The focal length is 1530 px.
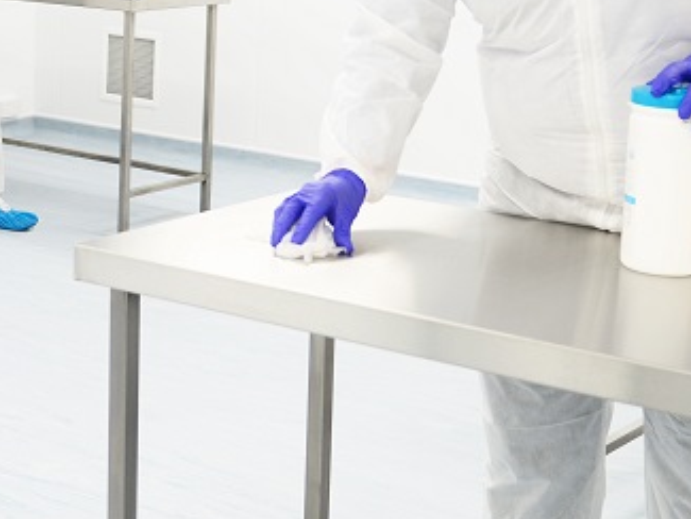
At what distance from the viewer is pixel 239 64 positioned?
6.10 m

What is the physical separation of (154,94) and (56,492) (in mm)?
3529

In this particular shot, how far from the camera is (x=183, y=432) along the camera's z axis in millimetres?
3300

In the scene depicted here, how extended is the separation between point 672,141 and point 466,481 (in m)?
1.61

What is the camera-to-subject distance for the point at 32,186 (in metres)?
5.58

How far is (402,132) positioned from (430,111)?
370 cm

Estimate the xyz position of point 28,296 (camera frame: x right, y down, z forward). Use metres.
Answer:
(-0.87, 0.10, 4.23)

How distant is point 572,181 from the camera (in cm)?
197

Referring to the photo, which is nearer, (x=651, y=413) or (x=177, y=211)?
(x=651, y=413)

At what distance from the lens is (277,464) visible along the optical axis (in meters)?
3.16

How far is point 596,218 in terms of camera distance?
6.45 ft

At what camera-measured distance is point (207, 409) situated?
11.3 ft

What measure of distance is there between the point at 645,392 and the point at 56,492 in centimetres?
181

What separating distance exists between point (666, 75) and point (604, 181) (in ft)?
0.95

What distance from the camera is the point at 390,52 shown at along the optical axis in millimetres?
1984

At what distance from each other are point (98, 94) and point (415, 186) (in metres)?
1.57

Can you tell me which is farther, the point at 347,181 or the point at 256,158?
the point at 256,158

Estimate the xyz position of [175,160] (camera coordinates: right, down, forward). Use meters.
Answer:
(-0.68, -0.40, 6.10)

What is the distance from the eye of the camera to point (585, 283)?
169cm

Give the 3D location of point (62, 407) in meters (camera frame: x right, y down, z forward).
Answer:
(-0.63, 0.33, 3.43)
